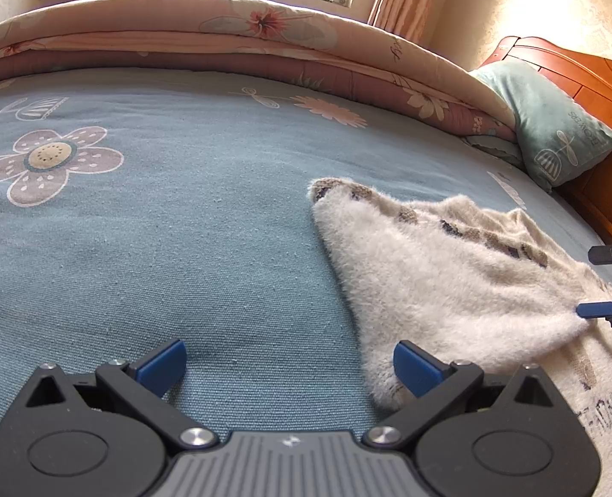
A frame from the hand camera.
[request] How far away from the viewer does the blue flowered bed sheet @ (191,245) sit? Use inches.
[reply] Approx. 7.8 inches
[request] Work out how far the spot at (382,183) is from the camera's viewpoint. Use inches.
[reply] Approx. 14.4 inches
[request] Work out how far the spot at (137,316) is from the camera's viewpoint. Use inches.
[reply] Approx. 5.8 inches
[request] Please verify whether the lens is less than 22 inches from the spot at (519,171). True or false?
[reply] False
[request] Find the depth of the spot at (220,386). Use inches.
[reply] Approx. 5.3 inches
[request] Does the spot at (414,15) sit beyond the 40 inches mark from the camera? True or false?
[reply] True
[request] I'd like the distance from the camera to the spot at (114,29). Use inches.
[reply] Approx. 20.0 inches
